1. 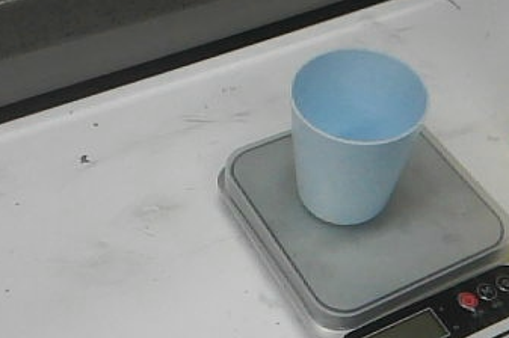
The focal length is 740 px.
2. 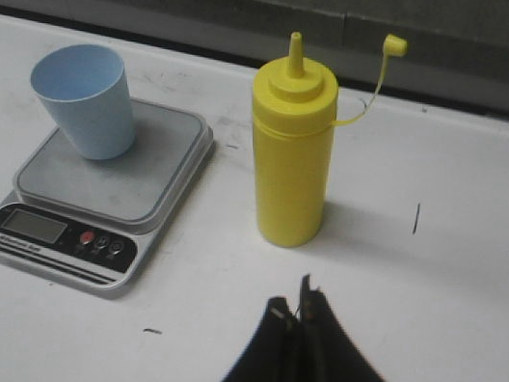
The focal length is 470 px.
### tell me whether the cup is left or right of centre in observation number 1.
right

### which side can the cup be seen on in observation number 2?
left

